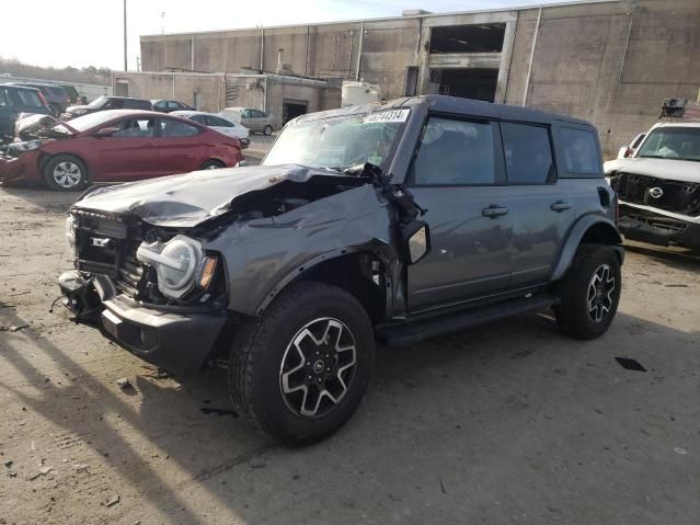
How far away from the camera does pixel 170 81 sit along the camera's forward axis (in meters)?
44.1

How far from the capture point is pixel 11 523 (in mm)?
2157

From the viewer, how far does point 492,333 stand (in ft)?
15.7

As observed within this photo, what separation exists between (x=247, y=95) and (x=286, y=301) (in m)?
38.3

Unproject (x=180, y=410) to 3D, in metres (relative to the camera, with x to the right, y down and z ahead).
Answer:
(-1.00, 0.87, 3.09)

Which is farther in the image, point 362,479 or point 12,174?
point 12,174

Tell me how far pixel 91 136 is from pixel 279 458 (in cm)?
863

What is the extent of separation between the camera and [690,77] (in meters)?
26.4

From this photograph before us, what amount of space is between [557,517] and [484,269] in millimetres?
1720

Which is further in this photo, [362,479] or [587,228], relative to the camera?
[587,228]

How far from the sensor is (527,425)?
3.22m

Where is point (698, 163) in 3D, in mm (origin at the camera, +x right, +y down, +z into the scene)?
(5380, -1522, 8082)

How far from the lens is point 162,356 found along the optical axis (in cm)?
246

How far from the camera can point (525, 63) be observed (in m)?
32.2

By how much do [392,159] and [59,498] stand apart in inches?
98.4

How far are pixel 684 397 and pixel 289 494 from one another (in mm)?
2993

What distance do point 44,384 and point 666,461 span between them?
12.1ft

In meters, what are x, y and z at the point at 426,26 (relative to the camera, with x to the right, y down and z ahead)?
(5.37, -16.49, 36.67)

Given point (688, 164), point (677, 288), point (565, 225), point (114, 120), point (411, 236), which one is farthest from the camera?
point (114, 120)

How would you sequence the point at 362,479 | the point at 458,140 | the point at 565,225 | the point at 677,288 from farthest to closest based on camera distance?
1. the point at 677,288
2. the point at 565,225
3. the point at 458,140
4. the point at 362,479

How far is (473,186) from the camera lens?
3632mm

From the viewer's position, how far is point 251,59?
4991cm
